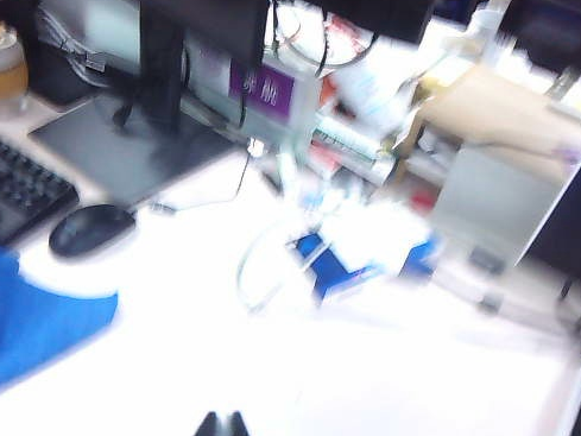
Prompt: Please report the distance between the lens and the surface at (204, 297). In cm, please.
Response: 62.9 cm or so.

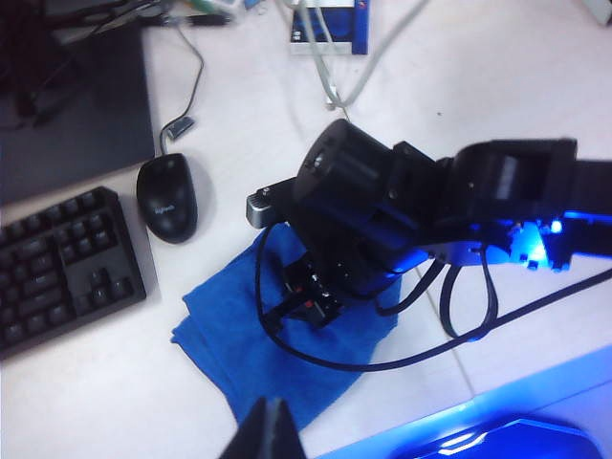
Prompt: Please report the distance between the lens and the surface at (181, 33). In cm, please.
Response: 58.9 cm or so.

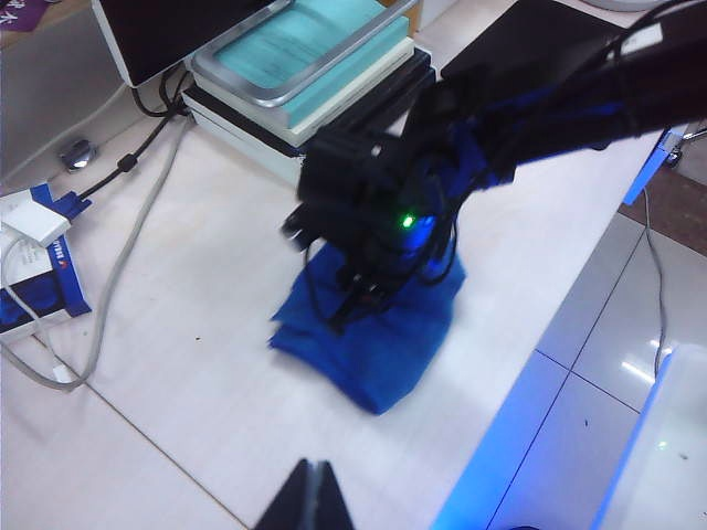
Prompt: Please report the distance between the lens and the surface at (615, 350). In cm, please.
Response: 136.3 cm or so.

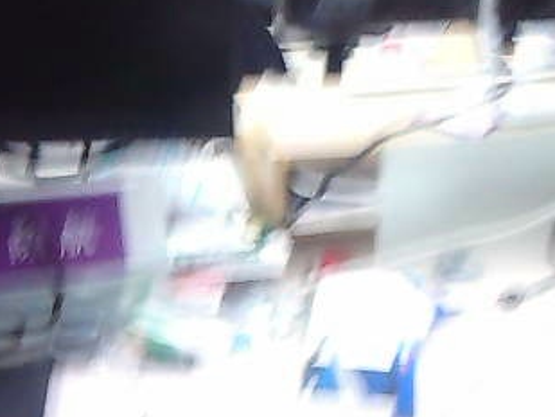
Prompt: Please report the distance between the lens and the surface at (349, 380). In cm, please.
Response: 65.6 cm or so.

